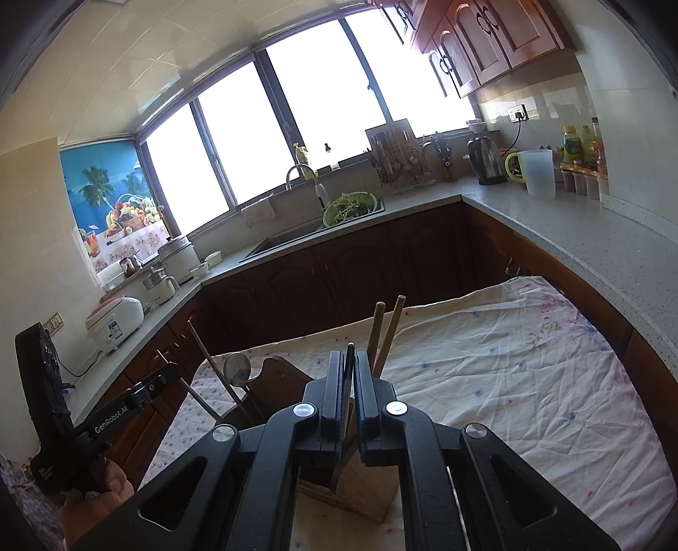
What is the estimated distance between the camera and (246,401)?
9.35 inches

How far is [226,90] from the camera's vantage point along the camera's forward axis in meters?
1.432

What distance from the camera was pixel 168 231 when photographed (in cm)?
191.7

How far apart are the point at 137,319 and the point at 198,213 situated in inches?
48.25

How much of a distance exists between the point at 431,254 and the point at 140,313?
4.849ft

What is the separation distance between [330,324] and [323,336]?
886mm

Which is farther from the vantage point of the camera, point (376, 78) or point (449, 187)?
point (376, 78)

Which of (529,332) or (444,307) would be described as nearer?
(529,332)

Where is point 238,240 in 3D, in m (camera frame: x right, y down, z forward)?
(-0.778, -0.370, 1.787)

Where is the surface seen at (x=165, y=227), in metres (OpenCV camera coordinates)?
(-1.595, -0.560, 1.872)

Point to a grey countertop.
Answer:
[593, 237]

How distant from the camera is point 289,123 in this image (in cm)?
153.7

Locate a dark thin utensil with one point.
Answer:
(350,365)

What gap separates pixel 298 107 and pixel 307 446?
1.974m

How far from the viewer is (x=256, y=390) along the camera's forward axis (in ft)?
0.766

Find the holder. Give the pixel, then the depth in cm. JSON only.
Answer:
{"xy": [360, 488], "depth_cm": 15.5}

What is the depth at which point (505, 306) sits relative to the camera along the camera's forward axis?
1.266 feet

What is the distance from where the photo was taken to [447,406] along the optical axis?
0.290 metres

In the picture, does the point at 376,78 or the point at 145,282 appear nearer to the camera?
the point at 145,282

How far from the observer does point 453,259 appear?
1.128 metres
